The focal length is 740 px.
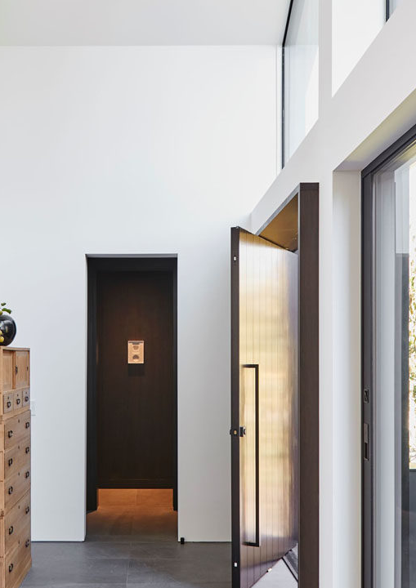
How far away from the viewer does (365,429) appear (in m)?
2.85

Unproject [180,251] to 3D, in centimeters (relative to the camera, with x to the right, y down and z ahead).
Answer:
(-20, -30, 526)

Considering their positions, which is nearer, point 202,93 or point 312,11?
point 312,11

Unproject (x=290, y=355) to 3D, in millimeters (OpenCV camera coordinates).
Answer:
(529, 398, 4834)

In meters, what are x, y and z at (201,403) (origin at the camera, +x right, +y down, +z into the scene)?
(-0.05, 0.77, 5.20)

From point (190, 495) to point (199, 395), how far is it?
685 mm

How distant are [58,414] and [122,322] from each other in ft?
5.35

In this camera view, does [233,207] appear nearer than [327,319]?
No

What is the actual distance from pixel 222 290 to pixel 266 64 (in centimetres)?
163

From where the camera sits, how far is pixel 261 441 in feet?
14.0

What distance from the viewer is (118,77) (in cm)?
527

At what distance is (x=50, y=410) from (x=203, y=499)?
4.03ft

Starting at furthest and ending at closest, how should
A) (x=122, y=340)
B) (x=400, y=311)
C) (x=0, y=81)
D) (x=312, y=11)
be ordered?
(x=122, y=340) → (x=0, y=81) → (x=312, y=11) → (x=400, y=311)

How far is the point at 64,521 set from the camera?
504 centimetres

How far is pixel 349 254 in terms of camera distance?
296cm

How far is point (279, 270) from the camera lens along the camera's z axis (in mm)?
4639

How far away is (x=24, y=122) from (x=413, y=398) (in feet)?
12.3

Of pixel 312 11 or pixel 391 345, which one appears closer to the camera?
pixel 391 345

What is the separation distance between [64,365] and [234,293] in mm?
1715

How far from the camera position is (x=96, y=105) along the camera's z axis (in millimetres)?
5244

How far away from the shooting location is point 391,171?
2673mm

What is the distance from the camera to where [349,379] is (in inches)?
115

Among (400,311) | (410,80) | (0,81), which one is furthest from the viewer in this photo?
(0,81)
